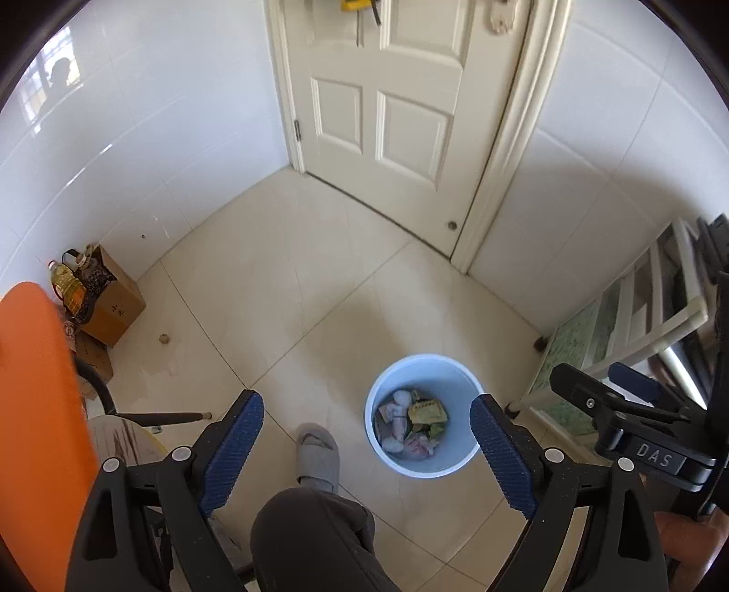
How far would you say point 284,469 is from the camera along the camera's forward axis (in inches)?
23.23

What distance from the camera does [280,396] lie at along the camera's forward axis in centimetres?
66.1

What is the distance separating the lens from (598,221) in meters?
0.40

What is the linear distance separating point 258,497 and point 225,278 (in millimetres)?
636

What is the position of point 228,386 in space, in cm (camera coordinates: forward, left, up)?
(66.9, 35.2, -19.5)

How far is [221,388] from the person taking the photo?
666 mm

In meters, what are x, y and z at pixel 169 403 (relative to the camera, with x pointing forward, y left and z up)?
(0.635, 0.546, -0.257)

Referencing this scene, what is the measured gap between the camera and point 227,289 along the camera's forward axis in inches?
31.02

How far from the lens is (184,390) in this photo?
65.6 centimetres

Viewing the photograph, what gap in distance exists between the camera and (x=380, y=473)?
592mm

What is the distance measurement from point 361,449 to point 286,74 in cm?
114.3

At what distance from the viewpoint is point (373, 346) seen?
723 millimetres

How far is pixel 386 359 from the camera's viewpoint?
27.90 inches

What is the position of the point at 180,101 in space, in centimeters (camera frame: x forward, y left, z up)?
(52.4, 53.5, 61.8)

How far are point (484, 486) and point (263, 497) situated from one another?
0.55 metres
